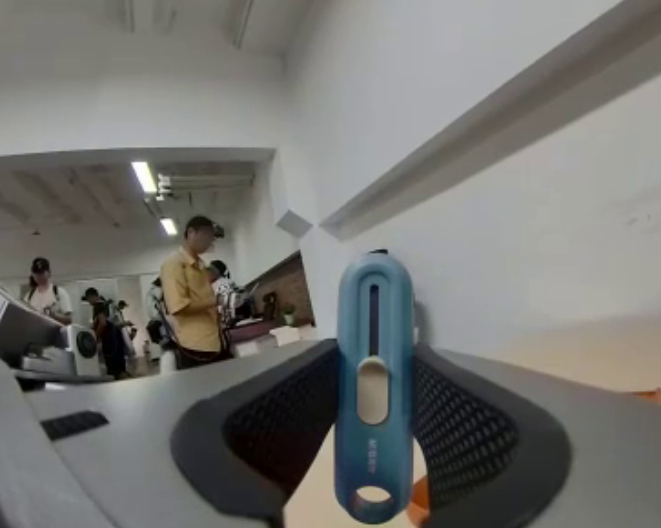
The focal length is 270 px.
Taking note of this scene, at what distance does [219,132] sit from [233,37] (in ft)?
3.10

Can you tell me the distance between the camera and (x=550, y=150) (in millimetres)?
588

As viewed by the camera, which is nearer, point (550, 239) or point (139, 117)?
point (550, 239)

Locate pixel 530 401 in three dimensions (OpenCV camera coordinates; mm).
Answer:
(51, 40, 61)

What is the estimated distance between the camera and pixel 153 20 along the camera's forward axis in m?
1.46

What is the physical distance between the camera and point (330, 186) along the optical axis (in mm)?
1586

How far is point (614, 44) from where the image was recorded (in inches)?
12.54

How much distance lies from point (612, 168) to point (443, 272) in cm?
74.8

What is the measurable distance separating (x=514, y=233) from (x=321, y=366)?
90.6 centimetres

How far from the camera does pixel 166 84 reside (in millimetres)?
1591

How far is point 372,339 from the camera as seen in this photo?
0.349ft

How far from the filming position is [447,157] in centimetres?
94.5

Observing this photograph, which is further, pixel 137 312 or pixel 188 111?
pixel 137 312

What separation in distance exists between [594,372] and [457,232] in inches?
26.95

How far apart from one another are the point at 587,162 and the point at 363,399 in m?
0.84

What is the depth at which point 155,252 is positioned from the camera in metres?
5.82

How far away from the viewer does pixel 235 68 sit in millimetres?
1814

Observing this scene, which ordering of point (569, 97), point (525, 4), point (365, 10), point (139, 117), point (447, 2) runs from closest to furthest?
point (525, 4) → point (569, 97) → point (447, 2) → point (365, 10) → point (139, 117)

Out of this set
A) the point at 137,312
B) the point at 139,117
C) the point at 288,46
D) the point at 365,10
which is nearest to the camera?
the point at 365,10

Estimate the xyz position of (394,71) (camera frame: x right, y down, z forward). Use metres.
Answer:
(0.240, -0.771, 0.911)

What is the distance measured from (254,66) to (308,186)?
1.16 metres

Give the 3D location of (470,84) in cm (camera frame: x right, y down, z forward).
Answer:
(41.2, -52.7, 63.3)

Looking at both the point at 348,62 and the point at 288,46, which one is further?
the point at 288,46
